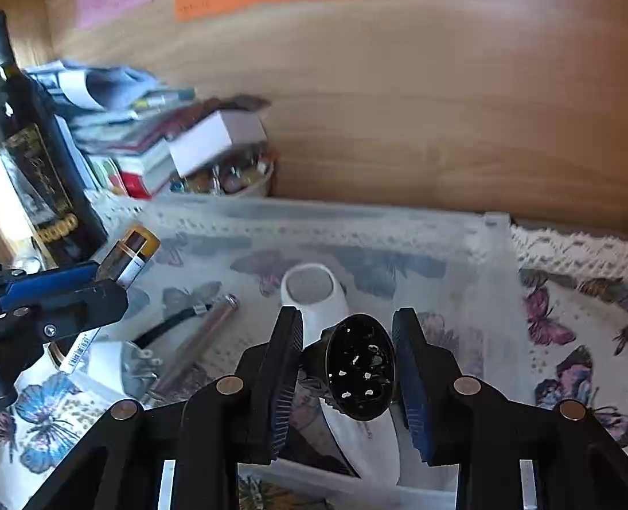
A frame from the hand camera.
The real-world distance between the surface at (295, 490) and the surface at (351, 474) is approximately 3.1 centimeters.
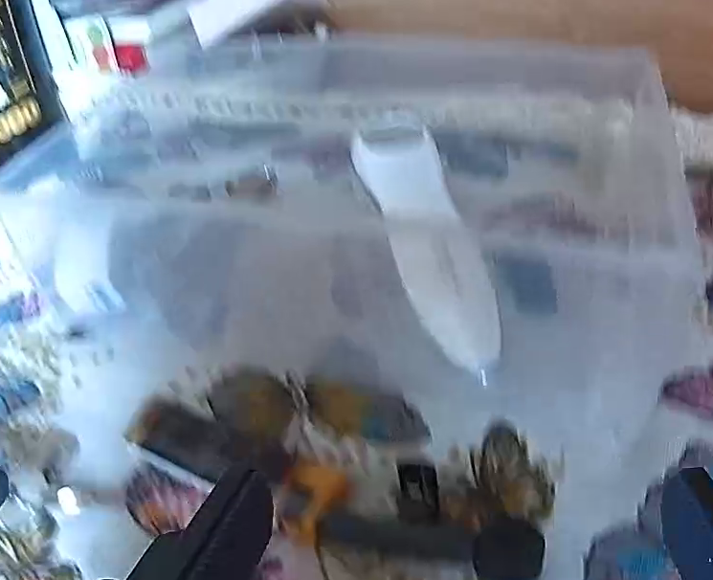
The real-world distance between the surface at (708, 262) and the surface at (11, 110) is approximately 41.9 centimeters.
